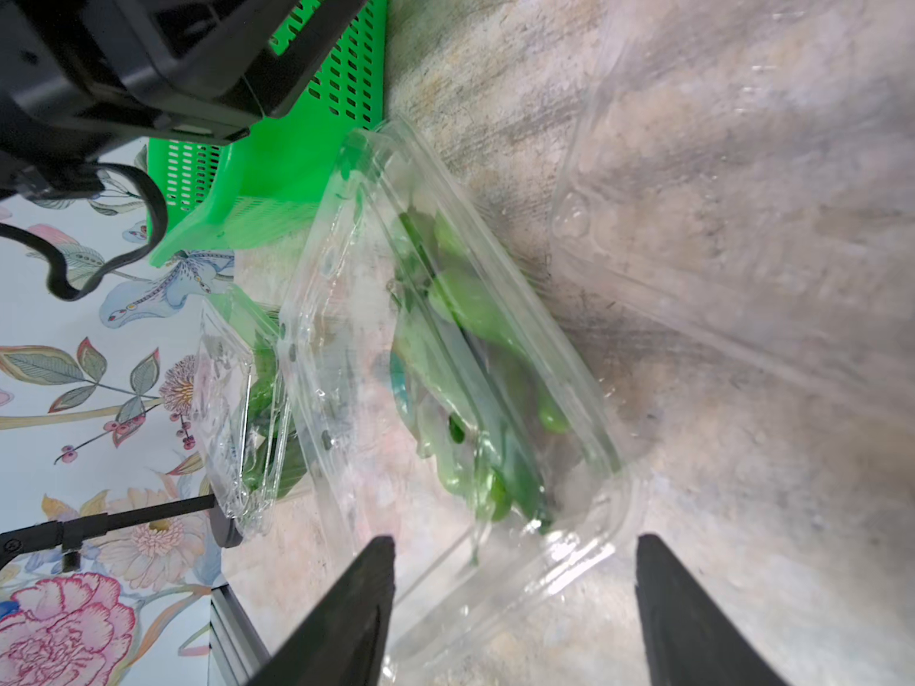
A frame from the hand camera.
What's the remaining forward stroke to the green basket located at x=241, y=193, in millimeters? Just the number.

167

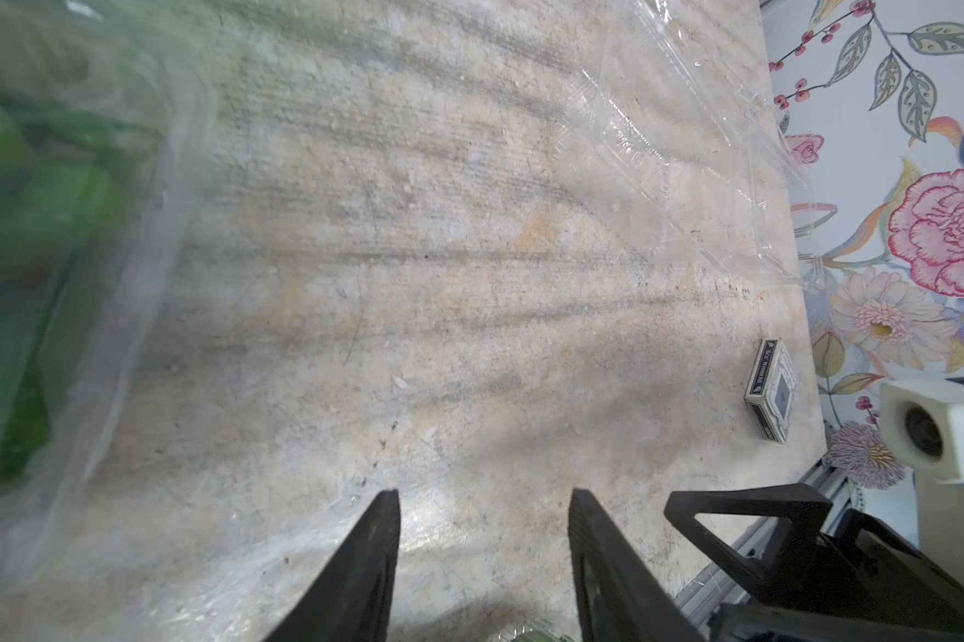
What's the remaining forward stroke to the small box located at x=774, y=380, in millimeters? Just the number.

262

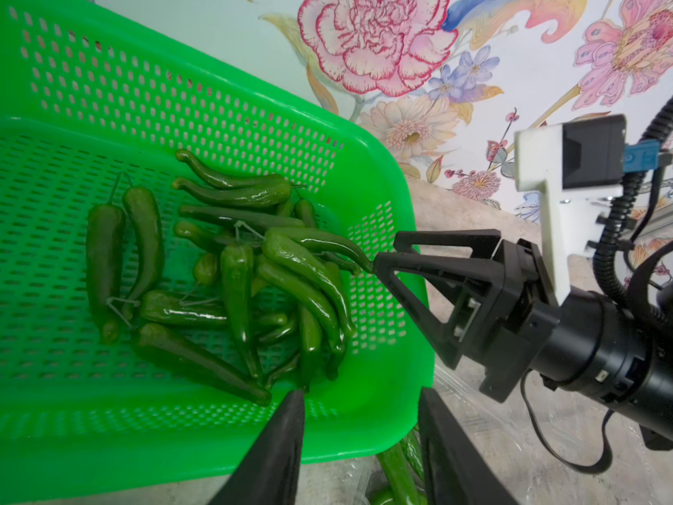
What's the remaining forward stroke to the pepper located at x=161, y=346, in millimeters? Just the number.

79

